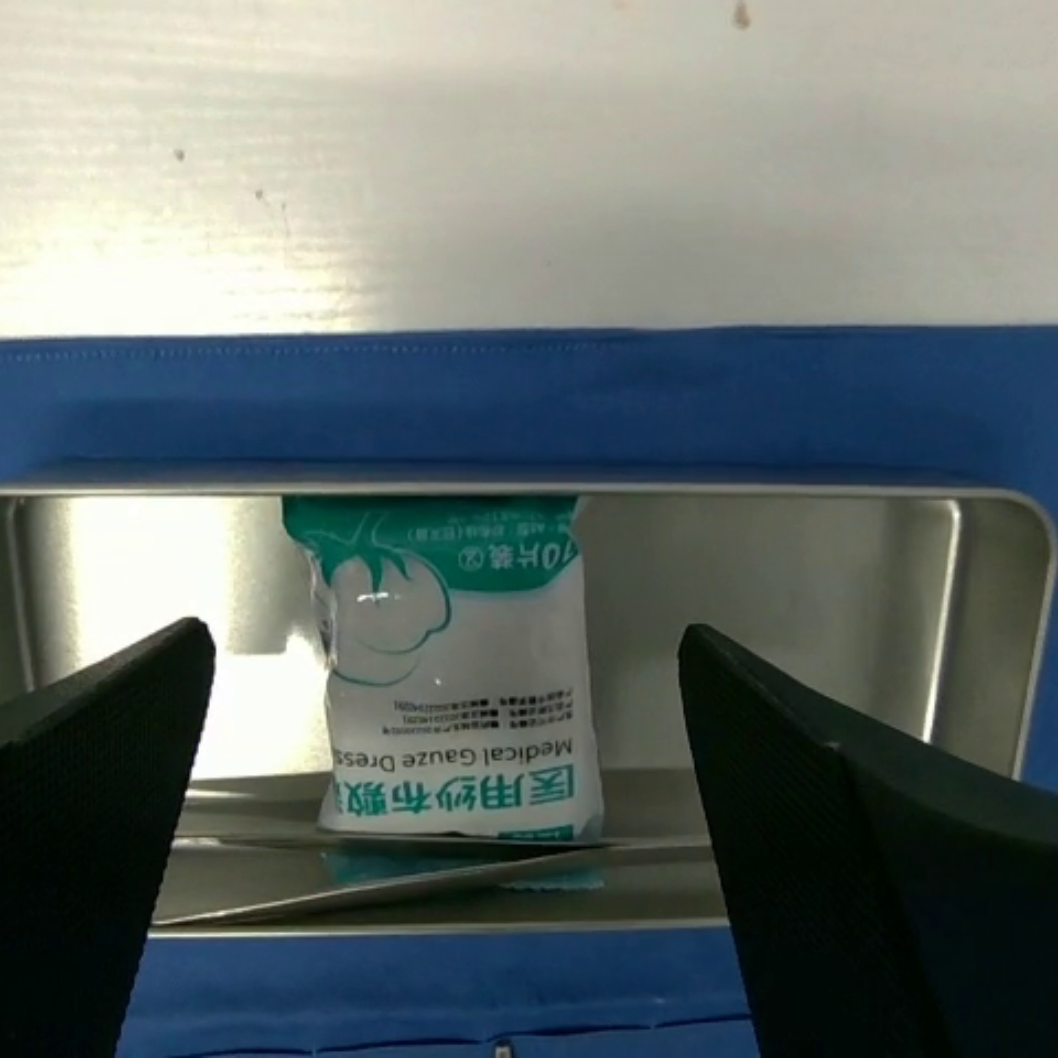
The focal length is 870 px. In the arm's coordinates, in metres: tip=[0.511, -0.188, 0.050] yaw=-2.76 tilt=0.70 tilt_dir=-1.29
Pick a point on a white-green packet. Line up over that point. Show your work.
White-green packet: pixel (448, 664)
Going straight down, the gripper lands at: (442, 631)
Error right in the image ≈ 0.001 m
Error up in the image ≈ -0.007 m
Image right, in the arm's axes = (cos(yaw), sin(yaw)) = (cos(-2.76), sin(-2.76)) = (-0.928, -0.372)
Image up, in the arm's axes = (-sin(yaw), cos(yaw)) = (0.372, -0.928)
Move = error right × image right + error up × image up = 0.001 × (-0.928, -0.372) + (-0.007) × (0.372, -0.928) = (-0.004, 0.006) m
Target = tip + move = (0.511, -0.188) + (-0.004, 0.006) = (0.507, -0.182) m
Distance to move = √((-0.004)² + 0.006²) = 0.007 m
Lined up before moving (within 0.02 m)? 0.007 < 0.02, so yes
